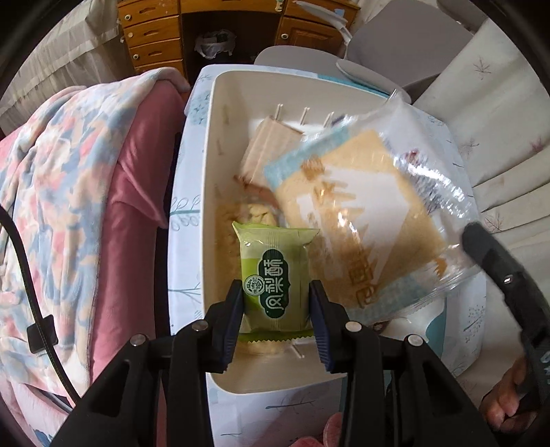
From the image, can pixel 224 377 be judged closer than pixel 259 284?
No

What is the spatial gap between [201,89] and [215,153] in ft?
0.58

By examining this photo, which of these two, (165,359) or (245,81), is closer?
(165,359)

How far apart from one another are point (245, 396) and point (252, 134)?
337 mm

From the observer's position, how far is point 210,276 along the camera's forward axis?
15.5 centimetres

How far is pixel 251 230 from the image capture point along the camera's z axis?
0.372ft

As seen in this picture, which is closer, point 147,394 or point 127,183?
point 147,394

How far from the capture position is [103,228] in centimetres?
32.3

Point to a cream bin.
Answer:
(210, 193)

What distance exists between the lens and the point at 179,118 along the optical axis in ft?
1.74

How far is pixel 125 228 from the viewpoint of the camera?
1.223 ft

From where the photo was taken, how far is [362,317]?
0.420ft

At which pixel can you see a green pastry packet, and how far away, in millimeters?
(275, 279), 109 millimeters

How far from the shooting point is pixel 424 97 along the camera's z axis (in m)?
0.39

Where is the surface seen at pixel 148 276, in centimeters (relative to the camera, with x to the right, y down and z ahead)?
(-29.9, 10.2, 43.5)

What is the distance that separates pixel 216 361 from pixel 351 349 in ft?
0.17

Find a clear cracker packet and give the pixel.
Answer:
(358, 220)

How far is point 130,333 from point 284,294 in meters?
0.42

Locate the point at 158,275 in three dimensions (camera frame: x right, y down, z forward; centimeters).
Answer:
(-29.9, 10.9, 48.8)

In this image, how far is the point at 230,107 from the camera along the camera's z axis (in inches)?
9.33
